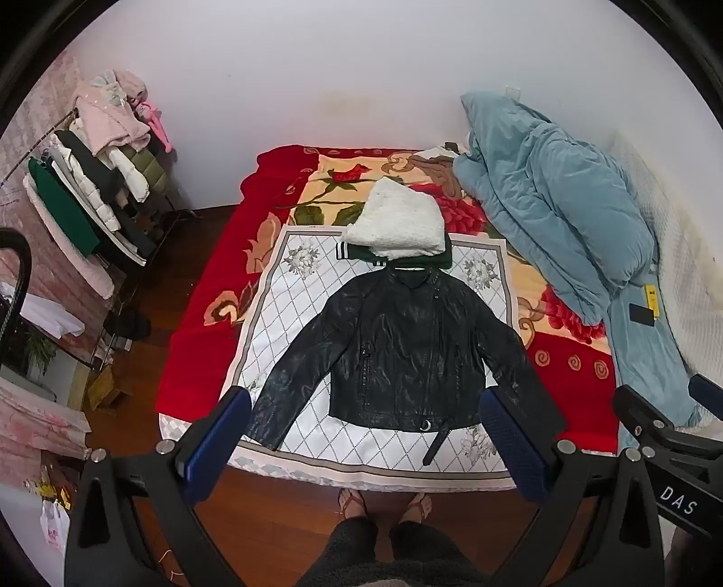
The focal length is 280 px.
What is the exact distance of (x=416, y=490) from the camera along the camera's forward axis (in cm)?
57.2

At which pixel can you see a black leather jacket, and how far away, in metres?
(398, 348), 0.701 metres

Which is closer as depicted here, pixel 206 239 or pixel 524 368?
pixel 524 368

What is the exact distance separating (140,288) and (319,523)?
1.769m

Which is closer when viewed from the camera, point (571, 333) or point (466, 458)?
point (466, 458)

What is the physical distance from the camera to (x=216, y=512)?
81.0cm

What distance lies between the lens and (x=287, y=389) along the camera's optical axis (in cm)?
65.6

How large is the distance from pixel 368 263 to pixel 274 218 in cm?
44.0

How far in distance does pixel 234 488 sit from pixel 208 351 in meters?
0.639

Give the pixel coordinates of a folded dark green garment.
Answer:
[357,252]

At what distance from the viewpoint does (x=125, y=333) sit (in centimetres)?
118.3

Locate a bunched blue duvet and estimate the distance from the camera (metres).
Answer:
[542,203], 0.751 metres

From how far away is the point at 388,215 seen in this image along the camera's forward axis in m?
0.775

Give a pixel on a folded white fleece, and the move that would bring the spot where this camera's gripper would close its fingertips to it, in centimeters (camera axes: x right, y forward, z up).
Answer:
(398, 226), offset (10.5, 62.7, 26.1)

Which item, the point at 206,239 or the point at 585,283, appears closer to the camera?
the point at 585,283

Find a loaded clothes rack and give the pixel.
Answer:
(91, 190)

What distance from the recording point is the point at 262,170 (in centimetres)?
120.2

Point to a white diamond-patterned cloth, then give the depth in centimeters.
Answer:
(280, 316), 78.6 centimeters

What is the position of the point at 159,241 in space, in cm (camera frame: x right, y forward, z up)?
(-146.8, 156.5, 47.0)

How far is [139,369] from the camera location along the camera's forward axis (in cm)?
115.3

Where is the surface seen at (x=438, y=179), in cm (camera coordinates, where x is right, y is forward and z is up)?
(33.1, 106.2, 54.6)

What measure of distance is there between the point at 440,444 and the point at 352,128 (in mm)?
1375

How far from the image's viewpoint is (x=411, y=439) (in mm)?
584
